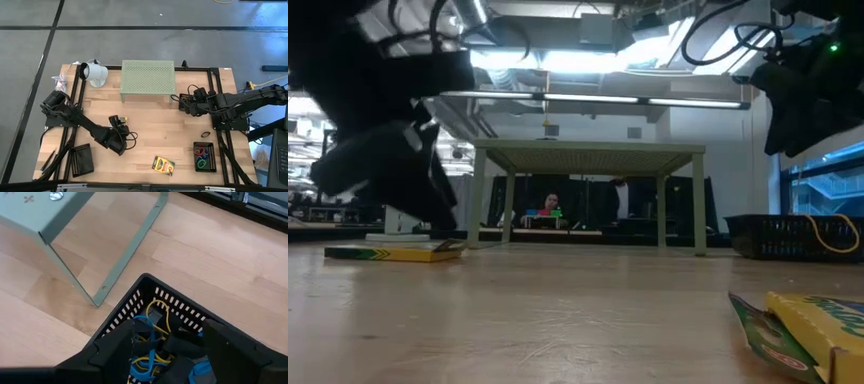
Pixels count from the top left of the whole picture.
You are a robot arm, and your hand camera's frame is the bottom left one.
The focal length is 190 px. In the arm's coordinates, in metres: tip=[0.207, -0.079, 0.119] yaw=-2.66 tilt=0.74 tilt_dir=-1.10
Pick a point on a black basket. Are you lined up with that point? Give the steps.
Black basket: pixel (142, 293)
Going straight down, the gripper lands at: (161, 349)
Gap right in the image ~ -0.022 m
Gap up in the image ~ 0.066 m
Image right, in the arm's axes = (cos(yaw), sin(yaw)) = (cos(-2.66), sin(-2.66)) = (-0.886, -0.463)
Image up, in the arm's axes = (-sin(yaw), cos(yaw)) = (0.463, -0.886)
Move = gap right * image right + gap up * image up = -0.022 * (-0.886, -0.463) + 0.066 * (0.463, -0.886) = (0.050, -0.048) m
Target = tip + move = (0.207, -0.079) + (0.050, -0.048) = (0.257, -0.127) m
Length of the move = sqrt(0.050**2 + (-0.048)**2) = 0.069 m
Lined up (within 0.02 m)? 0.069 >= 0.02, so no
